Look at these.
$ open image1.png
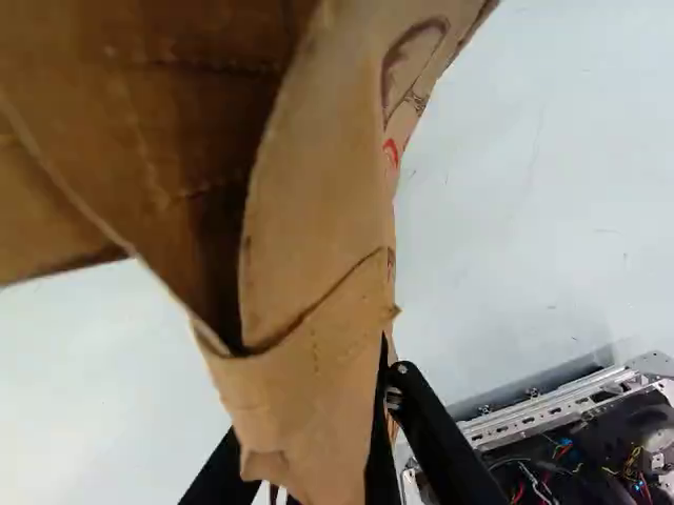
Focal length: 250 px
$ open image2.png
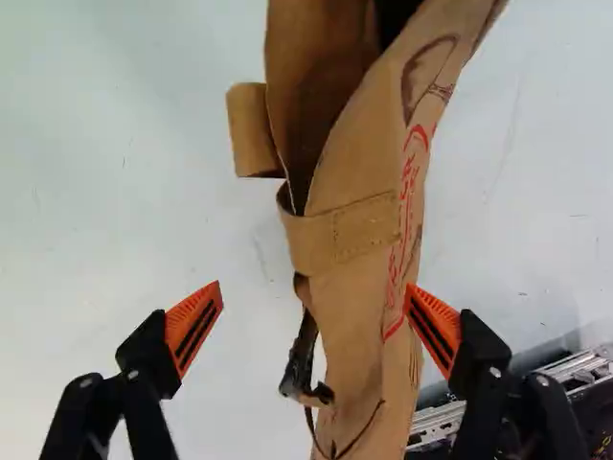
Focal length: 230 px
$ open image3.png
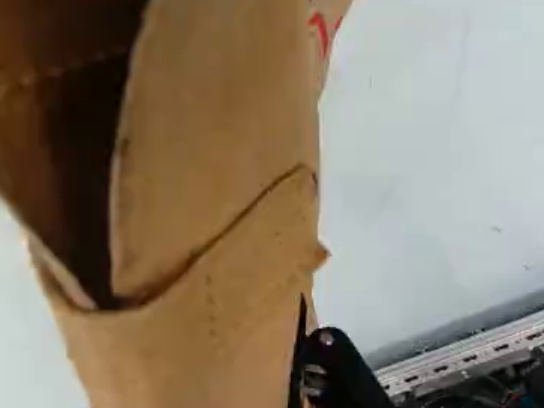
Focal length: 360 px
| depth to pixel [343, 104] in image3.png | 570 mm |
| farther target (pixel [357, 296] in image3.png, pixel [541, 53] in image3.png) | pixel [357, 296] in image3.png |
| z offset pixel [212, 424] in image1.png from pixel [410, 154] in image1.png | 207 mm |
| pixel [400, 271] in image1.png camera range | 462 mm |
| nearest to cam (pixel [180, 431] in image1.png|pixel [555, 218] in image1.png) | pixel [555, 218] in image1.png |
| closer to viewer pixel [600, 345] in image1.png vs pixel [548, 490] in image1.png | pixel [548, 490] in image1.png |
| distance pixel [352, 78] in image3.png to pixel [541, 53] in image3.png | 277 mm |
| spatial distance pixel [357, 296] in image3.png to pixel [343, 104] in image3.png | 347 mm |
